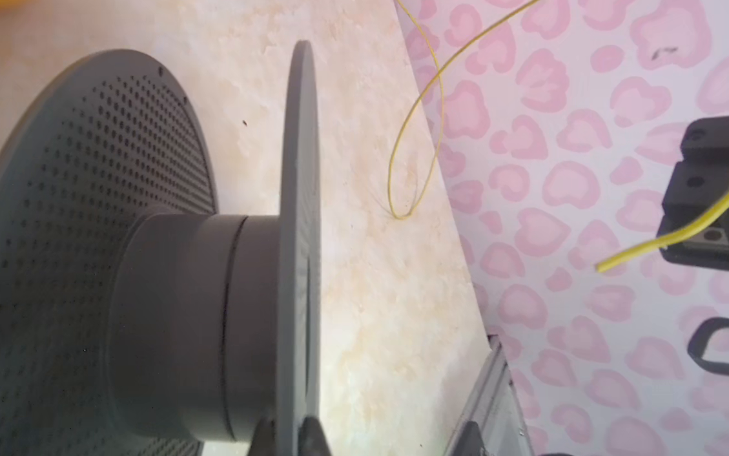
- Please give distance of the spot at pixel column 253, row 117 from the spot at pixel column 646, row 214.
Options: 39.4 centimeters | 59.3 centimeters | 89.3 centimeters | 26.2 centimeters
- 59.3 centimeters
- Is the distance from the camera to the spot at pixel column 646, row 214 smaller than the distance from the camera to the spot at pixel column 306, row 440?
Options: Yes | No
- No
- Is the spot at pixel column 253, row 117 or the spot at pixel column 636, row 190 the nearer one?
Options: the spot at pixel column 253, row 117 | the spot at pixel column 636, row 190
- the spot at pixel column 253, row 117
- Work out how far the spot at pixel column 520, row 348 is from the camera's viewpoint.
Options: 172.3 centimeters | 80.0 centimeters
- 80.0 centimeters
- Length of the straight line joining the spot at pixel column 597, row 61 and the spot at pixel column 636, row 190?
Options: 8.8 centimeters | 4.3 centimeters | 17.7 centimeters | 2.1 centimeters
- 17.7 centimeters
- Under 30 centimeters from the camera, the spot at pixel column 597, row 61?
Options: Yes | No
- No
- Give the depth of the spot at pixel column 63, row 103 relative to the camera.
Options: 9.9 centimeters | 4.6 centimeters
- 9.9 centimeters
